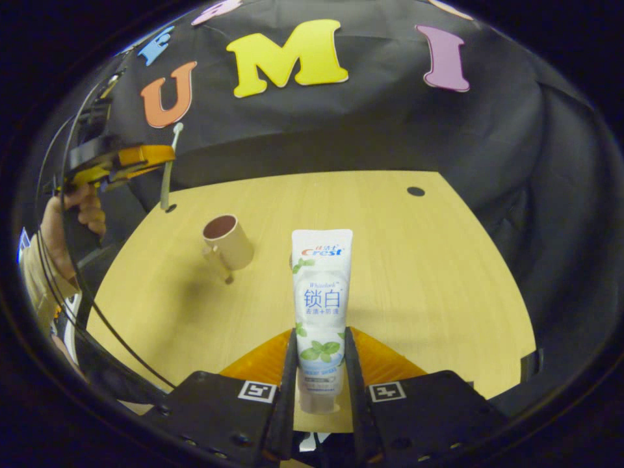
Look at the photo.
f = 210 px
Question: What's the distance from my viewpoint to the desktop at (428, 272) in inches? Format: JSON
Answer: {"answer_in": 14.0}

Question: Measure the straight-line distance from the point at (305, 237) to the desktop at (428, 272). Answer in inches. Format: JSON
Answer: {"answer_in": 13.3}

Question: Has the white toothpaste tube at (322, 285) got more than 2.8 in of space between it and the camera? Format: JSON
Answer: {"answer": true}

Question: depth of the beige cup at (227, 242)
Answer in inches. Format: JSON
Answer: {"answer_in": 14.7}

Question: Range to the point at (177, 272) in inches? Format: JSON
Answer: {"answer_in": 17.0}

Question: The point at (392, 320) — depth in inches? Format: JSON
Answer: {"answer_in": 11.7}

